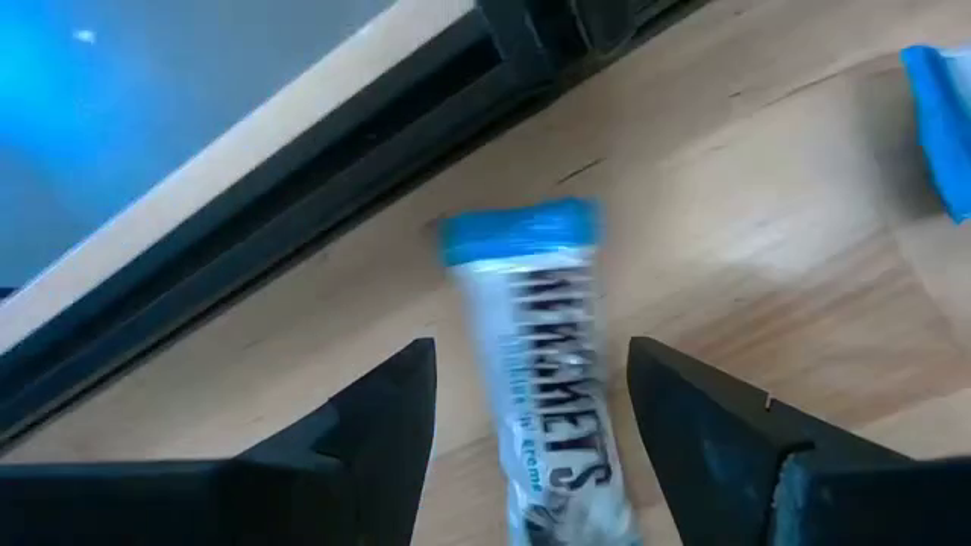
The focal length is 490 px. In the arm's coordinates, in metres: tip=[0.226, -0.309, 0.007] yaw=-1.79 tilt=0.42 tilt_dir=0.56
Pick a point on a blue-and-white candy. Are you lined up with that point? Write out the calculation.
Blue-and-white candy: at (534, 381)
Spot straight below the gripper: (544, 357)
Offset right in the image ≈ -0.002 m
Offset up in the image ≈ -0.006 m
Image right, in the arm's axes = (cos(yaw), sin(yaw)) = (cos(-1.79), sin(-1.79)) = (-0.217, -0.976)
Image up, in the arm's axes = (-sin(yaw), cos(yaw)) = (0.976, -0.217)
Move = offset right * image right + offset up * image up = -0.002 * (-0.217, -0.976) + (-0.006) * (0.976, -0.217) = (-0.005, 0.003) m
Target = tip + move = (0.226, -0.309) + (-0.005, 0.003) = (0.221, -0.306) m
Length of the move = sqrt((-0.005)^2 + 0.003^2) = 0.006 m
Lined up (within 0.02 m)? 0.006 < 0.02, so yes
